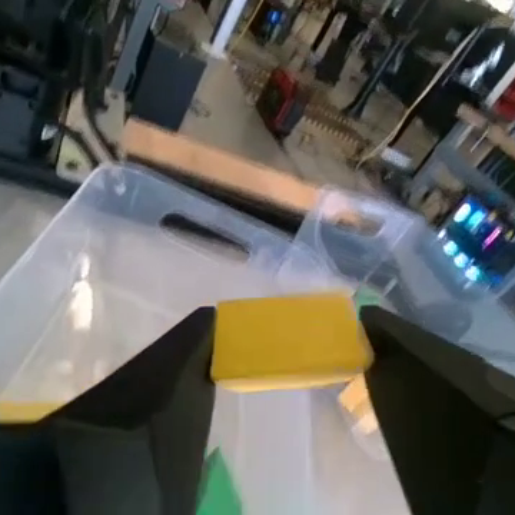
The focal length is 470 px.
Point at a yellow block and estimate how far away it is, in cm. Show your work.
Pixel: (291, 344)
Edge pixels: (286, 296), (292, 387)
Span in the image = √((292 - 286)² + (387 - 296)²) = 91 px
Real span ≈ 2.0 cm
Distance = focal length × real span / span in the image = 470 × 2.0 / 91 = 10.3 cm
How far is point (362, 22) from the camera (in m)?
4.379
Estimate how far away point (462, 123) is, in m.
3.428
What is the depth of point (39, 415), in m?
0.202
